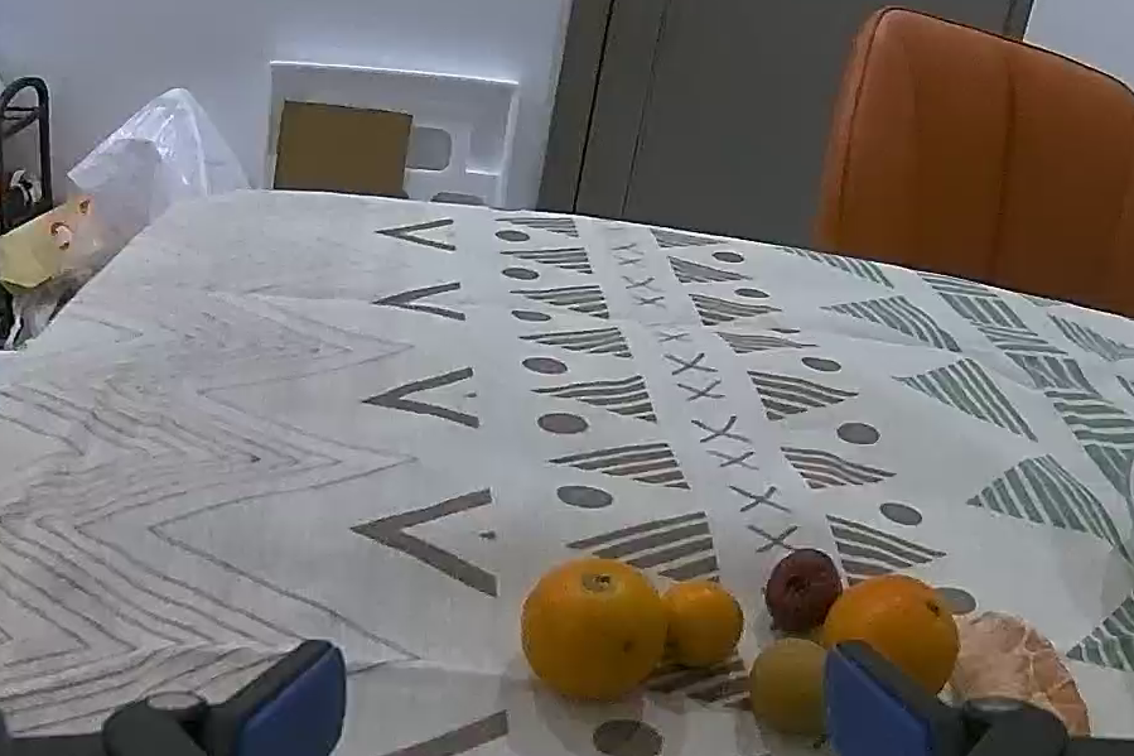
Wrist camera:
Which way would a fan aimed from the small round fruit at 596,624 at the orange at 889,612 push the air, right or left as seen by the camera?
right
If the gripper drifted off the small round fruit at 596,624 and ended up over the orange at 889,612, which way did it drift, left or right?
right
